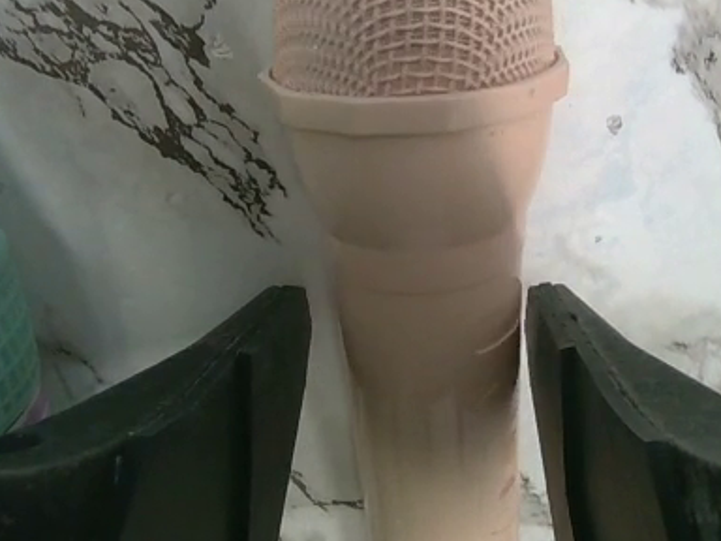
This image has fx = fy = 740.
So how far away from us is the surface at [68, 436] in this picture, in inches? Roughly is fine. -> roughly 3 inches
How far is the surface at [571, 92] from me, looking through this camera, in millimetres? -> roughly 156 millimetres
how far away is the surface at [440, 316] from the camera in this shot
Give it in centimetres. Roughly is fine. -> roughly 13 centimetres
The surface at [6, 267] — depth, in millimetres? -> roughly 117 millimetres
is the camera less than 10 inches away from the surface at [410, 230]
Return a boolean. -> true
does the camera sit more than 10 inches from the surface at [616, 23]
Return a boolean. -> false
